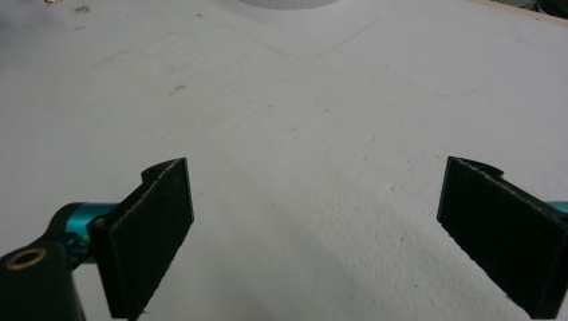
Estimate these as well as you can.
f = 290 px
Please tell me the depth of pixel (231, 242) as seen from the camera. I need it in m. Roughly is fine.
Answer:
0.15
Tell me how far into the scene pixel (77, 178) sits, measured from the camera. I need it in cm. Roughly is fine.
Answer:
18
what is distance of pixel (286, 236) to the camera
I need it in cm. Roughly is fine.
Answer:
15
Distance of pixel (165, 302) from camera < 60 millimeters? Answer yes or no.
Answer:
no
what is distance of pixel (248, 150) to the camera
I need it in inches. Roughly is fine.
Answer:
8
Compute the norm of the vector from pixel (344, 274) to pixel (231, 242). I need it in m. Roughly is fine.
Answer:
0.06
